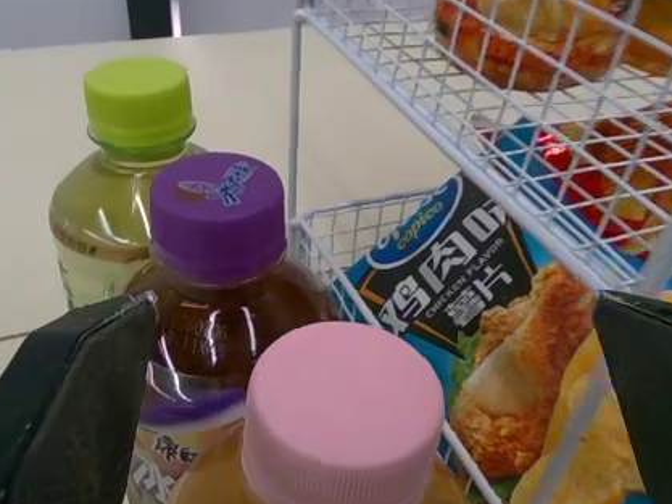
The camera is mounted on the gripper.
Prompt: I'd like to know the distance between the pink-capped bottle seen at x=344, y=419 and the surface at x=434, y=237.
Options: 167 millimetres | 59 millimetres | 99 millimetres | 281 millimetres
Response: 167 millimetres

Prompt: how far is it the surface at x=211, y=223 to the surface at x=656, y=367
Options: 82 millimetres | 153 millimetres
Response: 82 millimetres

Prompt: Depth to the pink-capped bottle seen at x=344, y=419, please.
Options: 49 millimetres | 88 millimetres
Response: 88 millimetres

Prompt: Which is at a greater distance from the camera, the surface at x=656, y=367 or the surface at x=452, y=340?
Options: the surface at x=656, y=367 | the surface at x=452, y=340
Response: the surface at x=452, y=340

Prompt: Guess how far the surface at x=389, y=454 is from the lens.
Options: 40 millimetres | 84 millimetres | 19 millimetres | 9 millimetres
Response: 84 millimetres

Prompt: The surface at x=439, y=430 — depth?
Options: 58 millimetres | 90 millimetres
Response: 90 millimetres

